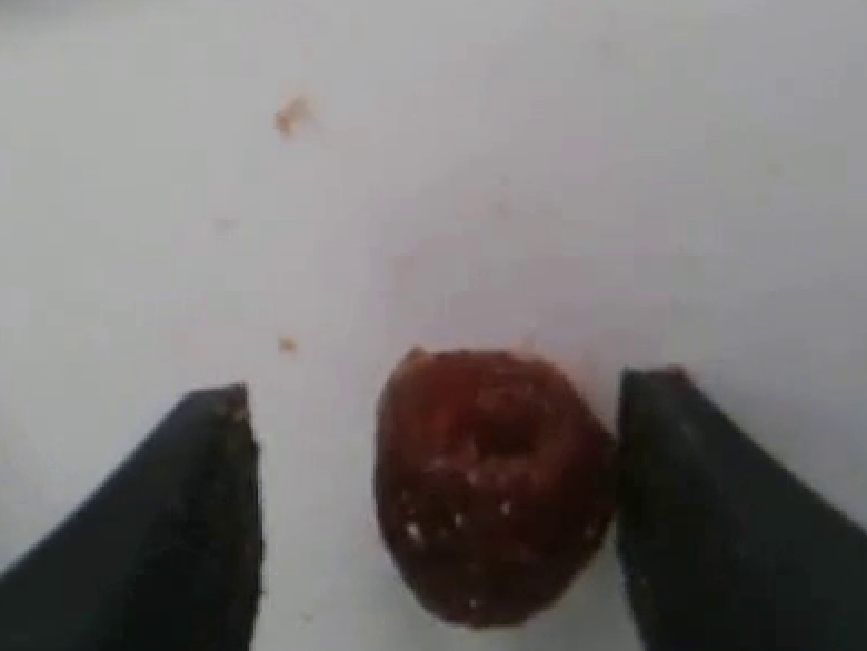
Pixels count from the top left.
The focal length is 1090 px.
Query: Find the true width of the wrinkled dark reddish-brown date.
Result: about 2.6 centimeters
